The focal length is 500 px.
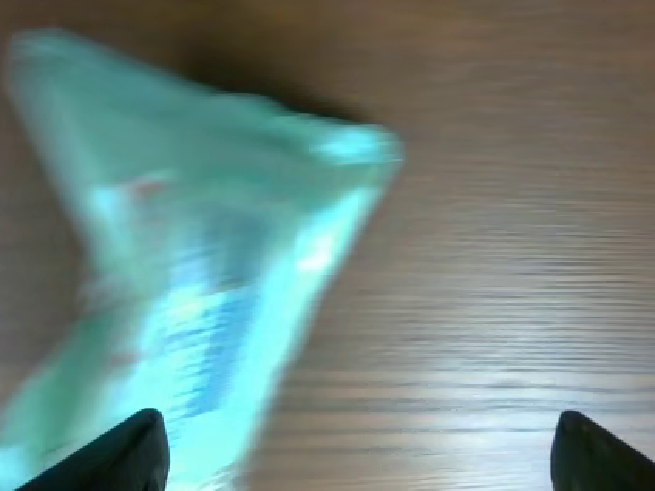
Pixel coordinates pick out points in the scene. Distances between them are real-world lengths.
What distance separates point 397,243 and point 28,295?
109 millimetres

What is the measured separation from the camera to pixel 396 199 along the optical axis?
0.150 meters

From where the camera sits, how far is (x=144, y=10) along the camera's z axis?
0.126 meters

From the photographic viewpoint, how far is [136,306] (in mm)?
142

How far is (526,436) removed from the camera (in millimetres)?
190

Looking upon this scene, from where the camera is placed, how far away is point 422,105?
0.463 ft

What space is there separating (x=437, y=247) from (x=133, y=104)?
0.095 meters

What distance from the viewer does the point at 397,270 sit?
0.520 ft

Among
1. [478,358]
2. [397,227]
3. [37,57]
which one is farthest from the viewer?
[478,358]

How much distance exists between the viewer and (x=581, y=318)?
173mm

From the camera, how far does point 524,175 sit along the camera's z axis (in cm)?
15.2

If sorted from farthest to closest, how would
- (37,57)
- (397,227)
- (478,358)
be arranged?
1. (478,358)
2. (397,227)
3. (37,57)

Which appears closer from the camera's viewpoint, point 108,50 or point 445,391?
point 108,50

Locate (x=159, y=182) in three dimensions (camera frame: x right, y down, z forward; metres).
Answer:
(-0.042, -0.016, 0.128)

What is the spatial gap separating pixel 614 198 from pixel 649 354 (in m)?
0.068

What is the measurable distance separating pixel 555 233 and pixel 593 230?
0.014 meters

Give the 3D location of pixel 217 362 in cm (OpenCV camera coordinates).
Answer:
(-3.1, 3.3, 14.1)

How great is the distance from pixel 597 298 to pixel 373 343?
0.081 m

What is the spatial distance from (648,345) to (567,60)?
112 millimetres

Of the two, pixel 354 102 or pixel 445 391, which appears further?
pixel 445 391

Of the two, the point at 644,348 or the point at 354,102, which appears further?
the point at 644,348

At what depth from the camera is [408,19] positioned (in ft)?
0.435

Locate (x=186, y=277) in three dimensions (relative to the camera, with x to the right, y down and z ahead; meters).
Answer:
(-0.037, 0.008, 0.135)
